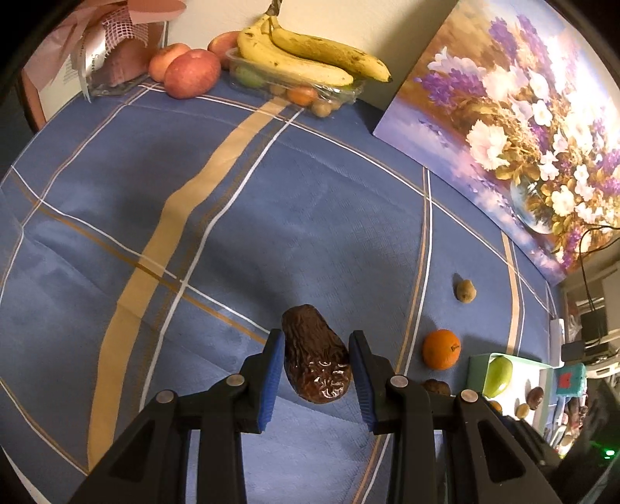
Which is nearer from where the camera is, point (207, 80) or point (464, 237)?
point (207, 80)

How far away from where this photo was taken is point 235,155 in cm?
20.3

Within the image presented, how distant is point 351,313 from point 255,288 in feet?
0.260

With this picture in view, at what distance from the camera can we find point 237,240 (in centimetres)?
17.8

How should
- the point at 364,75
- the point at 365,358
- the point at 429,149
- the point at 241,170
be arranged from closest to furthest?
the point at 365,358 < the point at 241,170 < the point at 364,75 < the point at 429,149

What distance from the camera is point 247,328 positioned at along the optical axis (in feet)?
0.530

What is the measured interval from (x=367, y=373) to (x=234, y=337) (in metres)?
0.108

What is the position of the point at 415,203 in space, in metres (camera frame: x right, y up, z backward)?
(0.122, 0.082, -0.257)

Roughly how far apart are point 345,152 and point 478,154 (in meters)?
0.203

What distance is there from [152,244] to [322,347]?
14.9 cm

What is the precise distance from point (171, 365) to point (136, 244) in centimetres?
9.8

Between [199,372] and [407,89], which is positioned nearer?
[199,372]

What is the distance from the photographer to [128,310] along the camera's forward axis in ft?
0.443

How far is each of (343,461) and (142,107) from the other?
0.444 m

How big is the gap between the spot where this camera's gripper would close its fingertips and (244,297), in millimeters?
64

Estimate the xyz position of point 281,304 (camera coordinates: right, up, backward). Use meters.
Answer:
(-0.024, -0.024, -0.175)

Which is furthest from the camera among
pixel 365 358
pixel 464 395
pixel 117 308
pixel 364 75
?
pixel 364 75

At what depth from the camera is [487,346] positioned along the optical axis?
230mm

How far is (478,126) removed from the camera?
8.61 inches

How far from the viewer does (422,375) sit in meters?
0.193

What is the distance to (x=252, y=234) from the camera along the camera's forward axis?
7.23 inches

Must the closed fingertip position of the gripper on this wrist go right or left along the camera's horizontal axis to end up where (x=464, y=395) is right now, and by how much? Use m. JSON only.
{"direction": "right", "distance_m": 0.052}

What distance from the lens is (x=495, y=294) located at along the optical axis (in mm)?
260

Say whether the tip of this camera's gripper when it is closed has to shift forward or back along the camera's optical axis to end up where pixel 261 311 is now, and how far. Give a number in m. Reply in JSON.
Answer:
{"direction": "forward", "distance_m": 0.038}

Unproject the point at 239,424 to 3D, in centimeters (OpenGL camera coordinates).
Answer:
(-2.3, -4.8, -6.1)

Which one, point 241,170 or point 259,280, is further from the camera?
point 241,170

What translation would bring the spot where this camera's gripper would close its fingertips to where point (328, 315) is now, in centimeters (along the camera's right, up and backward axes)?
(1.2, 0.1, -5.2)
